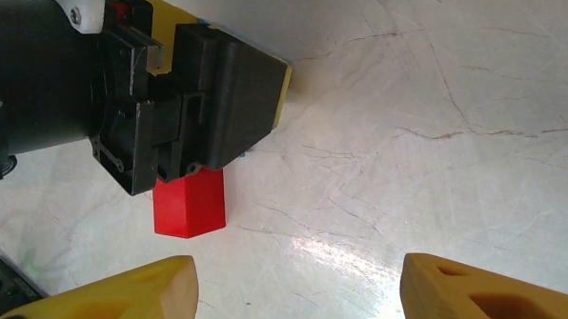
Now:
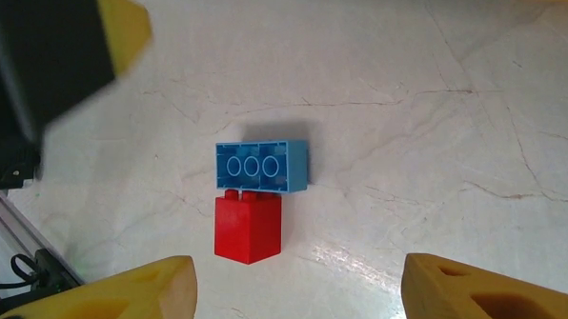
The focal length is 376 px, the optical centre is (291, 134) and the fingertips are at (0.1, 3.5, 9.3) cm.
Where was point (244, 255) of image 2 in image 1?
[184, 230]
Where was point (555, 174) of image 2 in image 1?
[480, 108]
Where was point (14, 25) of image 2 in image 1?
out of view
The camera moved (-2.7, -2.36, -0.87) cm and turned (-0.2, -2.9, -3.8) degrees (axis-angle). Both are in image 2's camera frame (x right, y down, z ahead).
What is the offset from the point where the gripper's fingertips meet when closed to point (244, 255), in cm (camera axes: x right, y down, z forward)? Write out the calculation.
Same point in image 1: (184, 230)
Lens distortion: small
Corrected for the turn = (184, 230) rotated by (0.2, 2.9, 3.8) degrees = (198, 221)
Shift in x = 198 - 244 = -46 px
Pixels from centre = 198 - 291 = -93 px
Depth = (focal length · move right - pixels from centre · move ahead) / shift = (376 · (-2.7) - (-93) · (-0.87)) / (-46) = (-1015.2 - 80.91) / (-46) = -1096.11 / (-46) = 23.8 cm
Right of the camera = (x - centre x) · depth / focal length = (244 - 291) · 23.8 / 376 = -3.0 cm
Down from the camera = (y - centre y) · depth / focal length = (255 - 134) · 23.8 / 376 = 7.7 cm
From the fingertips = (right, down, depth) - fingertips = (-3.0, 7.7, 23.8) - (0.1, 3.5, 9.3) = (-3.1, 4.2, 14.5) cm
Between the fingers? no
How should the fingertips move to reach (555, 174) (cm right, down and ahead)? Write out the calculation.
Same point in image 1: (480, 108)
Lens distortion: small
Corrected for the turn = (480, 108) rotated by (0.2, 2.9, 3.8) degrees = (506, 120)
Shift in y = 120 - 174 = -54 px
Pixels from centre = 120 - 134 = -14 px
Depth = (focal length · move down - pixels from centre · move ahead) / shift = (376 · (-2.36) - (-14) · (-0.87)) / (-54) = (-887.36 - 12.18) / (-54) = -899.54 / (-54) = 16.7 cm
Right of the camera = (x - centre x) · depth / focal length = (555 - 291) · 16.7 / 376 = 11.7 cm
Down from the camera = (y - centre y) · depth / focal length = (174 - 134) · 16.7 / 376 = 1.8 cm
From the fingertips = (right, down, depth) - fingertips = (11.7, 1.8, 16.7) - (0.1, 3.5, 9.3) = (11.6, -1.7, 7.4) cm
Between the fingers? no
